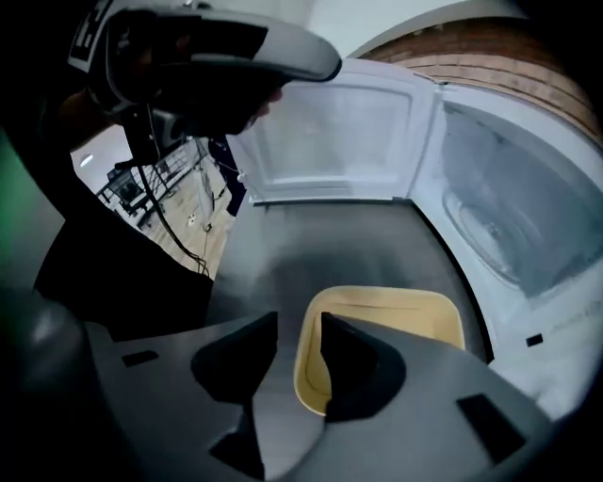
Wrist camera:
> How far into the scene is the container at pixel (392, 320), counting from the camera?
Its depth is about 4.9 in.
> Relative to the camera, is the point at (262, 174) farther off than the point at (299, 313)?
yes
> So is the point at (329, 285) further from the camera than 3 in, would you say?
yes
